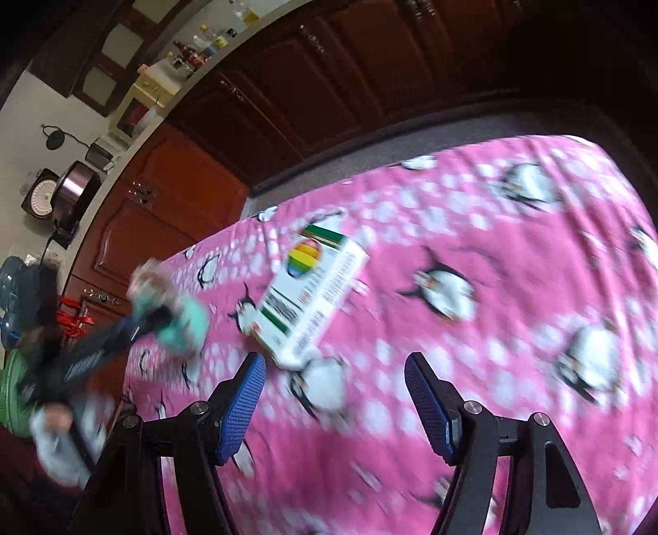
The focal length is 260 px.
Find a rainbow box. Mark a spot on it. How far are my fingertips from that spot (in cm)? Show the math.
Where the fingertips would meet: pixel (333, 363), depth ~ 12.9 cm
Rainbow box: pixel (313, 279), depth ~ 18.2 cm
Forward = object depth - fingertip depth = 18.2 - 12.9 = 5.3 cm
Right of the fingertips ~ -1.4 cm
Down from the fingertips ~ -4.6 cm
Straight-line distance = sqrt(forward**2 + right**2 + down**2) = sqrt(5.3**2 + (-1.4)**2 + (-4.6)**2) = 7.2 cm
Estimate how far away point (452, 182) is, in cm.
18.1
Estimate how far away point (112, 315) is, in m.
0.638
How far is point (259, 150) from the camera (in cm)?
109.6
